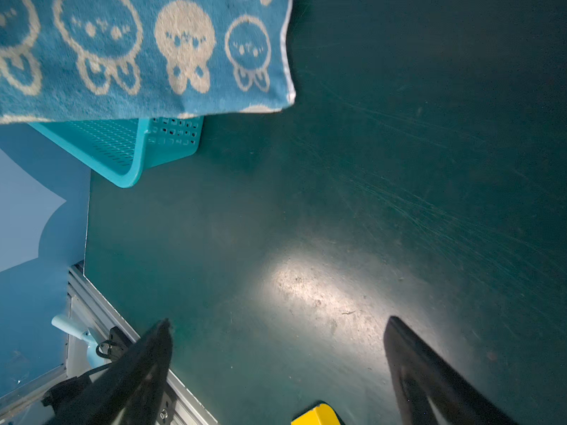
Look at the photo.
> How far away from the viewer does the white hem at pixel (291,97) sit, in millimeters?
The camera is 252 millimeters from the white hem at pixel (291,97).
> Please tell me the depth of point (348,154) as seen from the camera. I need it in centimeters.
Approximately 23.4 centimeters.
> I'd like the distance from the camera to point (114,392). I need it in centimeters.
6.3 centimeters.
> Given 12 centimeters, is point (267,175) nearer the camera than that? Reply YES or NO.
NO
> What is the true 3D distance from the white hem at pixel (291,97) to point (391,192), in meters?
Close to 0.136 meters.
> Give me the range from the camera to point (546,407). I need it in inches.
It's roughly 7.6 inches from the lens.
